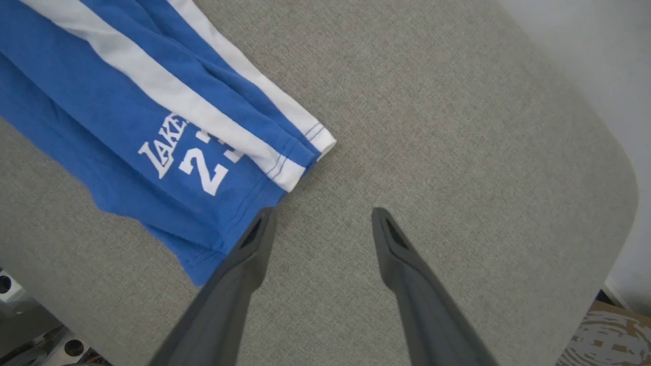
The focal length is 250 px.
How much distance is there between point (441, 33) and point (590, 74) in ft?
0.808

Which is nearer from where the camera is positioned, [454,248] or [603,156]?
[454,248]

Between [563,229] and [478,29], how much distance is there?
0.697 ft

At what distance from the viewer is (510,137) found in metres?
0.228

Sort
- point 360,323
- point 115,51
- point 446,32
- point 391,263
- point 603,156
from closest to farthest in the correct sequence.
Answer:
point 391,263
point 115,51
point 360,323
point 446,32
point 603,156

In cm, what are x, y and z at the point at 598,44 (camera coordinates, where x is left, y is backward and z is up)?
(-34.1, -28.7, 17.1)

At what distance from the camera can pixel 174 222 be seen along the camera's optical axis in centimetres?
16.2

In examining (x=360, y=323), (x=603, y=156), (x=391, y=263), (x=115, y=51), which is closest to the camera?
(x=391, y=263)

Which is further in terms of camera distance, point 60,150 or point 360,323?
point 360,323

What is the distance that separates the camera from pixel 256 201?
167mm

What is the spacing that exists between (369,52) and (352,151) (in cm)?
8.6

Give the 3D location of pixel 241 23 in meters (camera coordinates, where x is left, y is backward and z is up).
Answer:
(0.063, -0.189, 0.121)

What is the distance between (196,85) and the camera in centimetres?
15.7

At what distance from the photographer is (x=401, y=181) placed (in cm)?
20.1

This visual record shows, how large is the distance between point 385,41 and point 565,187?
0.227 metres

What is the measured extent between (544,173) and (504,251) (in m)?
0.089

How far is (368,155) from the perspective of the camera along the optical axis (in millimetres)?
198

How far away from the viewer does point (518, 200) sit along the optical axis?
223 millimetres

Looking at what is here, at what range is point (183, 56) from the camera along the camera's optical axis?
0.517 feet

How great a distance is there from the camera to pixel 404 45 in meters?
0.215

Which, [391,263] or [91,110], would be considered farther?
[91,110]

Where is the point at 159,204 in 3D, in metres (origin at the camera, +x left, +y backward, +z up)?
(0.106, -0.160, -0.014)

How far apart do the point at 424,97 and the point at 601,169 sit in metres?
0.228
